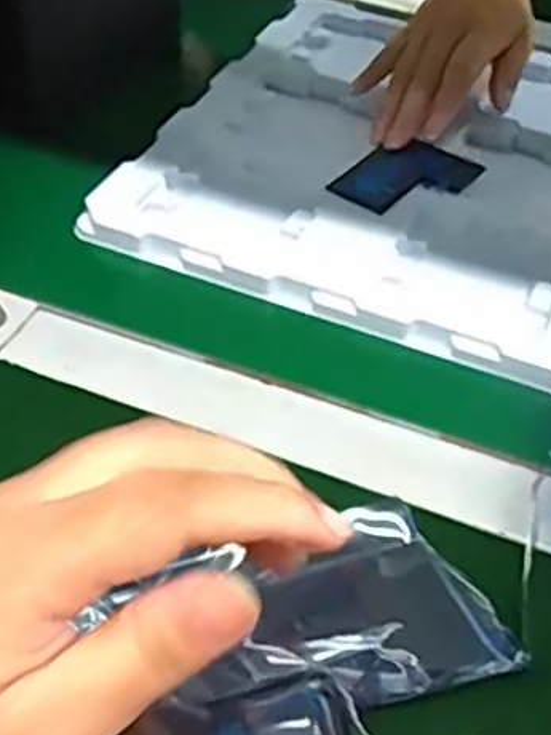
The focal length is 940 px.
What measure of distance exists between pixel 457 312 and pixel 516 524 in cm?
13.8

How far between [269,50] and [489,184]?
0.669ft

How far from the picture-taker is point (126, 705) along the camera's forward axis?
191mm

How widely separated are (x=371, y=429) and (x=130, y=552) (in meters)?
0.247

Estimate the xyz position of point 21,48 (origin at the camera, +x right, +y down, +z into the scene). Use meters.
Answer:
(-0.145, -0.181, 0.559)

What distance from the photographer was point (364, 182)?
546mm

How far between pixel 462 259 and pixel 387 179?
0.067 metres

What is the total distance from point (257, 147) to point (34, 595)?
44.3cm

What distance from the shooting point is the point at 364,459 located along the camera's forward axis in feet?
1.339

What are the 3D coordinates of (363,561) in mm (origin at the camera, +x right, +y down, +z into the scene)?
(35, 76, 364)

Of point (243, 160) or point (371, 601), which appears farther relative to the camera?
point (243, 160)

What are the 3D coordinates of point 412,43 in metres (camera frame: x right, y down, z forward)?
(0.085, -0.197, 0.592)

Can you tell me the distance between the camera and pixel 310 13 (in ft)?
2.342

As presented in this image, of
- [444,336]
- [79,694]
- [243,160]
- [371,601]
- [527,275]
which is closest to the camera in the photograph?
[79,694]

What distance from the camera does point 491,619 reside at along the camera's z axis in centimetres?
35.0

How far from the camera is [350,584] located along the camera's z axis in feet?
1.157

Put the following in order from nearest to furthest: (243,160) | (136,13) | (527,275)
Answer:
(527,275) → (243,160) → (136,13)

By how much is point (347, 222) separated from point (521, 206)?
106 millimetres

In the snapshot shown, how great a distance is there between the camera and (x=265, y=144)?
0.594 meters

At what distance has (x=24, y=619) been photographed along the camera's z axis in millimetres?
185

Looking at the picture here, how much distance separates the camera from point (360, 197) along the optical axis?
537 mm

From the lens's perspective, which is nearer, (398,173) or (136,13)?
(398,173)

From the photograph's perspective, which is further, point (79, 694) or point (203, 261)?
point (203, 261)
